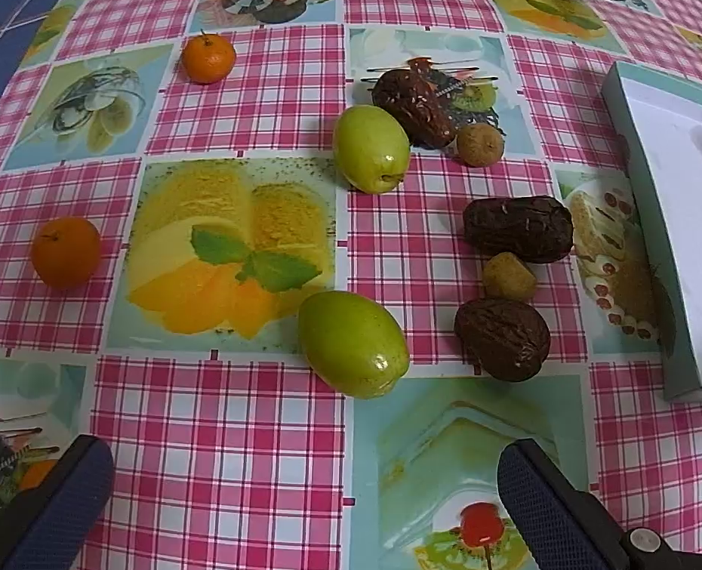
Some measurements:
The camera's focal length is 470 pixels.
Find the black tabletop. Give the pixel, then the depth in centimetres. can't see any black tabletop
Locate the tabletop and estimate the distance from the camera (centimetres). x=217, y=451, 18.7 cm
